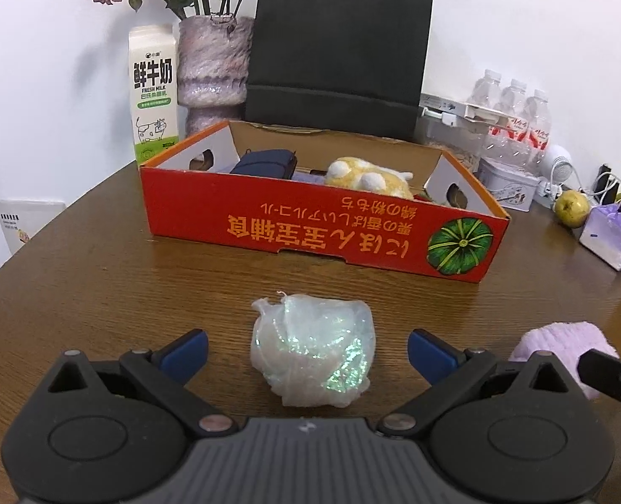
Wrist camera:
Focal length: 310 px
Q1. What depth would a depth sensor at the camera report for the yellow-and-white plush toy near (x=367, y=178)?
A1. 27.7 cm.

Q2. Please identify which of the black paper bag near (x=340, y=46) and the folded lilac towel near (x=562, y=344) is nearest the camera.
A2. The folded lilac towel.

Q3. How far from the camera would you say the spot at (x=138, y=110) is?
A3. 37.2 cm.

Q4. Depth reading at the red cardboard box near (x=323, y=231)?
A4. 25.3 cm.

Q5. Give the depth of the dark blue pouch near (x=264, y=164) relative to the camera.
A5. 32.4 cm.

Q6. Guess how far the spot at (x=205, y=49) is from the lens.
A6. 36.2 cm.

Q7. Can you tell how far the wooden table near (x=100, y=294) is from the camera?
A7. 20.7 cm.

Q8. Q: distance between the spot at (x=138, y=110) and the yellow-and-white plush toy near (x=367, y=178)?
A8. 34.5 cm.

